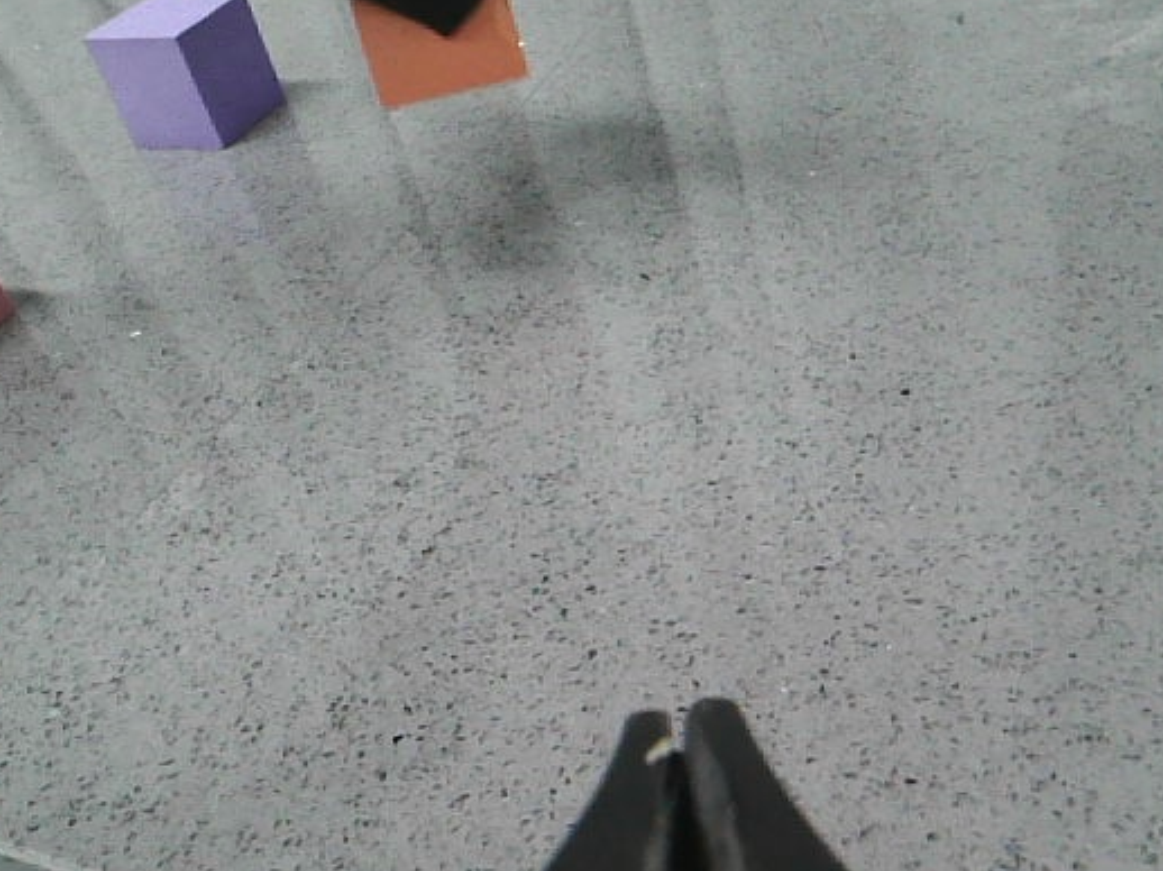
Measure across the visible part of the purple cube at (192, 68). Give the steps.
Physical size: about 8.3 cm
Edge pixels: (119, 104), (261, 36)
Size in pixels = sqrt((261 - 119)^2 + (104 - 36)^2) = 157 px
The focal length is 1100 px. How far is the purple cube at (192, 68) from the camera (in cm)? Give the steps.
Depth = focal length * physical size / size in pixels = 1100 * 8.3 / 157 = 58.2 cm
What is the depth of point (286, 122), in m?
0.600
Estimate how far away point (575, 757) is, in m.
0.263
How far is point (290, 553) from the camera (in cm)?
33.5
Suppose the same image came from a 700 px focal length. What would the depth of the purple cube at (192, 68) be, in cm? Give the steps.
Depth = focal length * physical size / size in pixels = 700 * 8.3 / 157 = 37.0 cm
